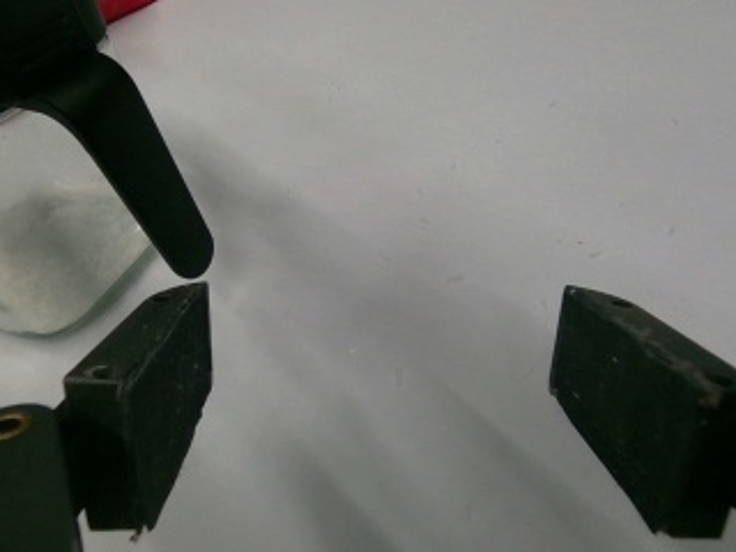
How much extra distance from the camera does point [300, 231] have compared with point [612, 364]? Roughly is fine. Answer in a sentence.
How much farther point [300, 231] is than point [612, 364] from the camera: 0.09 metres.
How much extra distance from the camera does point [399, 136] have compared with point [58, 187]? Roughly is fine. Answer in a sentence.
How much farther point [399, 136] is than point [58, 187] from the camera: 0.08 metres.
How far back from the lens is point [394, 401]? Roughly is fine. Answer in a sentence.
Point [394, 401] is at a depth of 0.13 metres.
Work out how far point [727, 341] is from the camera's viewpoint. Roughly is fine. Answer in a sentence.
Point [727, 341] is at a depth of 0.14 metres.
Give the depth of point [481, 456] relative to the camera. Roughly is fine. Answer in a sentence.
Point [481, 456] sits 0.12 metres from the camera.
